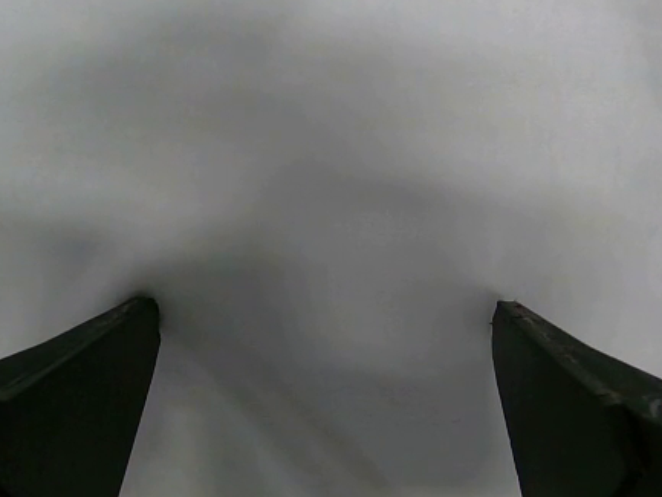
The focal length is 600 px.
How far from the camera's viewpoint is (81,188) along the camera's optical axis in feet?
0.473

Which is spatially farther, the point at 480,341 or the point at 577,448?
the point at 480,341

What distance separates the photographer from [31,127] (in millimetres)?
140

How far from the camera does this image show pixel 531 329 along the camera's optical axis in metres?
0.119

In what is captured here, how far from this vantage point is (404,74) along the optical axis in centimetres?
13.7

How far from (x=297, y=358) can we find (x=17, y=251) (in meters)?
0.075

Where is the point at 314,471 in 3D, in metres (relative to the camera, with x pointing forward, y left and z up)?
(0.167, 0.005, -0.062)

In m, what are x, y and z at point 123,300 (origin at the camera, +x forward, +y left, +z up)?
(0.153, 0.052, -0.013)

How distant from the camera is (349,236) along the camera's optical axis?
0.148 m

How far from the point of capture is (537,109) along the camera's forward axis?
0.139 metres

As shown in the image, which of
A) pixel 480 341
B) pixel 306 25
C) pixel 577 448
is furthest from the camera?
pixel 480 341

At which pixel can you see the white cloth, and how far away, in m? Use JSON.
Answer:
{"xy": [370, 104], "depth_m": 0.139}

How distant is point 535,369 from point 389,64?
2.89 inches

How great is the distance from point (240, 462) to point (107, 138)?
0.092m

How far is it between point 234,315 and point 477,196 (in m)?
0.068

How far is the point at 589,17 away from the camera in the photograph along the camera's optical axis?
13.4 cm

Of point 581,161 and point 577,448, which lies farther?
point 581,161

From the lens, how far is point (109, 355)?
0.398 ft
